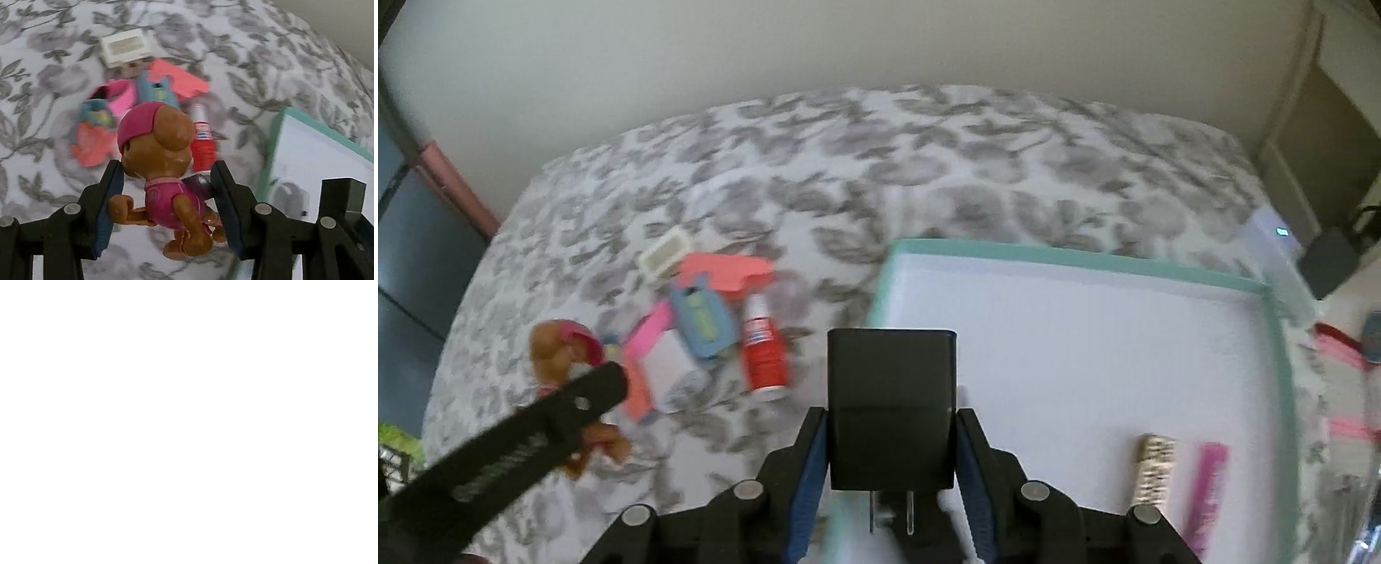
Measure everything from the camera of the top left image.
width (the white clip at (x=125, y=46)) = 55 millimeters
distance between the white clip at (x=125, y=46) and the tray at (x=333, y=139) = 297 millimeters
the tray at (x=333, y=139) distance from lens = 247 millimeters
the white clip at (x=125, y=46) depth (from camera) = 252 millimeters
